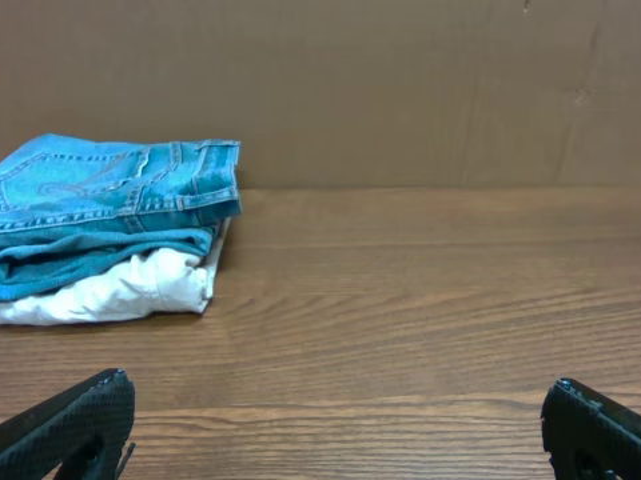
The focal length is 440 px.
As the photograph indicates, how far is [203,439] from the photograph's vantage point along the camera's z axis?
0.277m

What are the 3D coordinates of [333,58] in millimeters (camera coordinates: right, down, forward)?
(16, -226, 537)

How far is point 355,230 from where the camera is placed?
1.693 ft

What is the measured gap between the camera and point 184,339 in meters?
0.356

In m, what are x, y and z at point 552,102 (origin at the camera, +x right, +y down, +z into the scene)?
(0.313, -0.187, 0.567)

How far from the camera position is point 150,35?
525 millimetres

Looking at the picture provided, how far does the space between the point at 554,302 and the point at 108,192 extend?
42.5 cm

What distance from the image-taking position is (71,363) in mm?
335

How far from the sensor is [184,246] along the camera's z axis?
1.257ft

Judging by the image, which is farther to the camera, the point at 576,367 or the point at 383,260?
the point at 383,260

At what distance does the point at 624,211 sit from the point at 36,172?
2.345 feet

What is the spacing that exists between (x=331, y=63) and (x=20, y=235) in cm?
38.2

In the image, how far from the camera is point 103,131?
1.926ft

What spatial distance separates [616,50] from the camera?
1.749ft

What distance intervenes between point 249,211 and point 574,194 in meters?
0.458

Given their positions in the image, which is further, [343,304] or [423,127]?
[423,127]

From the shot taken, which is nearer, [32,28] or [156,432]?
[156,432]

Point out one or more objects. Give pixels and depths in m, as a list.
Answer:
- brown cardboard wall [448, 80]: 0.552 m
